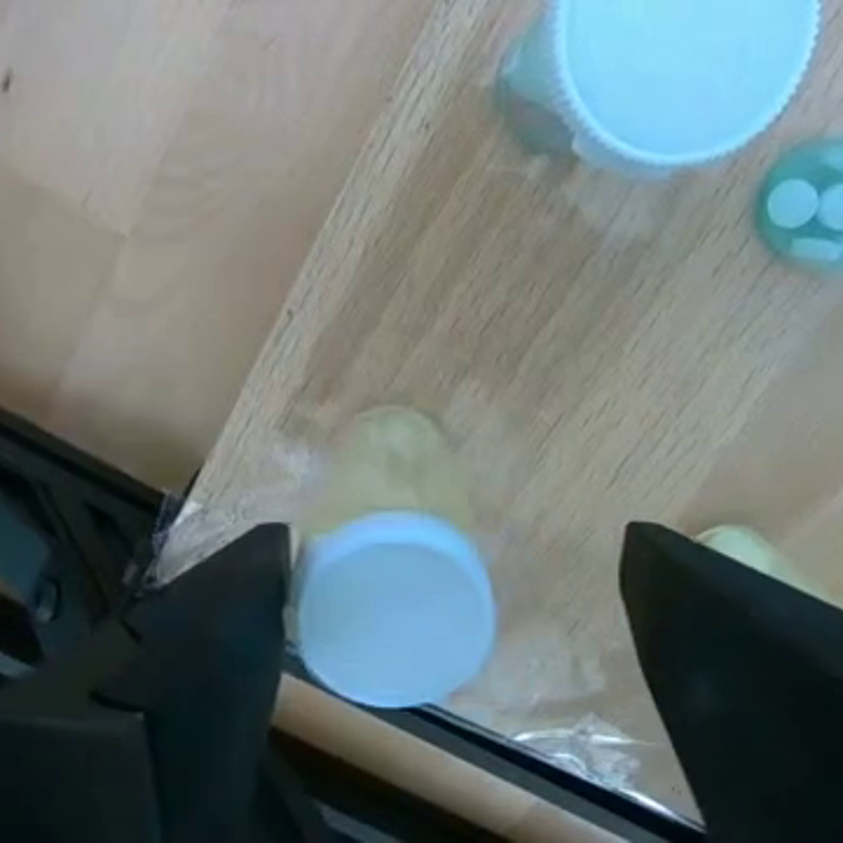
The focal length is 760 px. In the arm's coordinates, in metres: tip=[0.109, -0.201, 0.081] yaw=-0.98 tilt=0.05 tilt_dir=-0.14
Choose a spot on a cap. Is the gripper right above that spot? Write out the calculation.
Cap: at (392, 595)
Where the gripper would land: (451, 560)
Gap right in the picture ≈ -0.009 m
Gap up in the picture ≈ 0.000 m
Picture right, in the arm's axes = (cos(yaw), sin(yaw)) = (cos(-0.98), sin(-0.98)) = (0.557, -0.830)
Picture up, in the arm's axes = (-sin(yaw), cos(yaw)) = (0.830, 0.557)
Move = gap right · picture right + gap up · picture up = -0.009 · (0.557, -0.830) + 0.000 · (0.830, 0.557) = (-0.005, 0.007) m
New position = tip + move = (0.109, -0.201) + (-0.005, 0.007) = (0.104, -0.194) m
Distance to move = √((-0.005)² + 0.007²) = 0.009 m
Lined up (within 0.02 m)? 0.009 < 0.02, so yes
